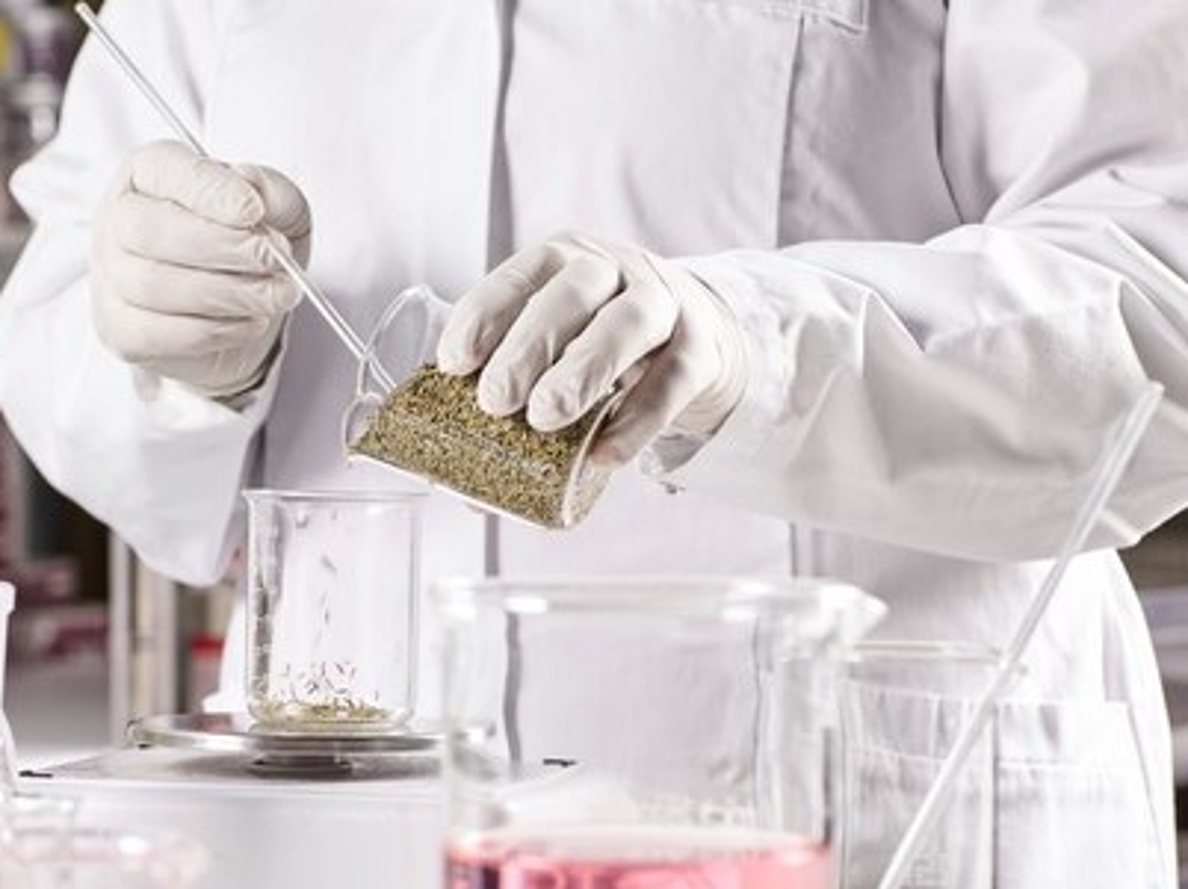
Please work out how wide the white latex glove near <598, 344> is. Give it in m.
0.11
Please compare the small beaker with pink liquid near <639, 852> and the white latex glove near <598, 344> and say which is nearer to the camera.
small beaker with pink liquid
